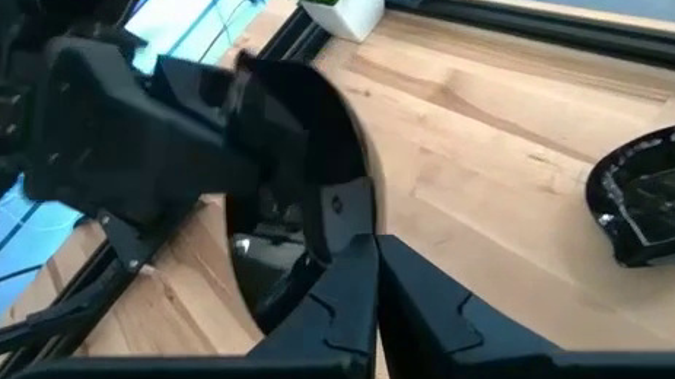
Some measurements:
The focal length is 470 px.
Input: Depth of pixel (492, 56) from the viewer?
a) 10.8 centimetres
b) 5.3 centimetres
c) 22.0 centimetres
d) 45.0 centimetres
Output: d
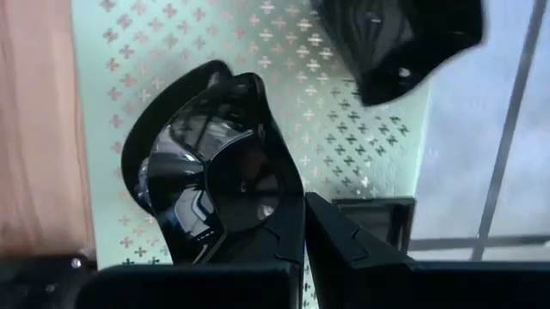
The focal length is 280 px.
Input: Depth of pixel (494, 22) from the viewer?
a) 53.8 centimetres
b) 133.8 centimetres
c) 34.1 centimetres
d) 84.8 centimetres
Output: b
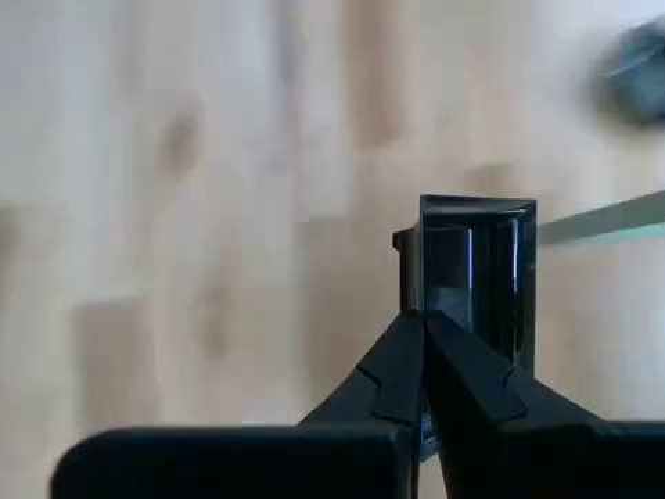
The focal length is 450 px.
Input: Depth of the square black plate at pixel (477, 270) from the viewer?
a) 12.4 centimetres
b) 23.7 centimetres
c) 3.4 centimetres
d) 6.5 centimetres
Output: a
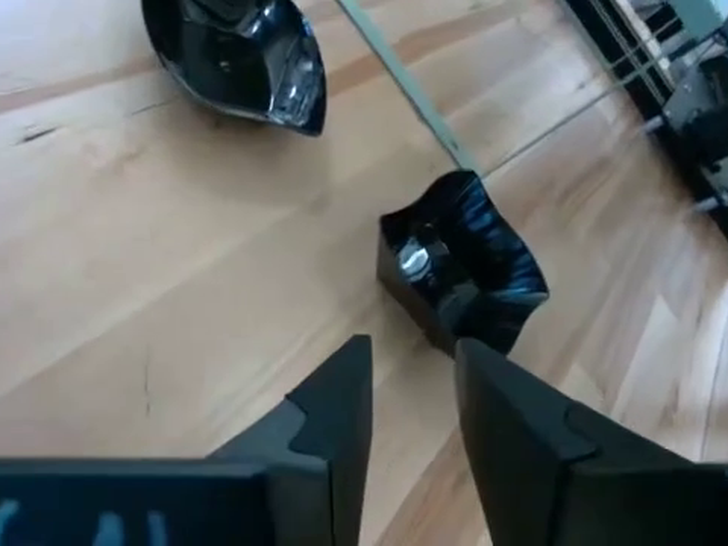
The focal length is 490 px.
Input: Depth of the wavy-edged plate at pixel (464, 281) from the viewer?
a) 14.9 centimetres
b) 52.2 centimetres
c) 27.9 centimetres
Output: c
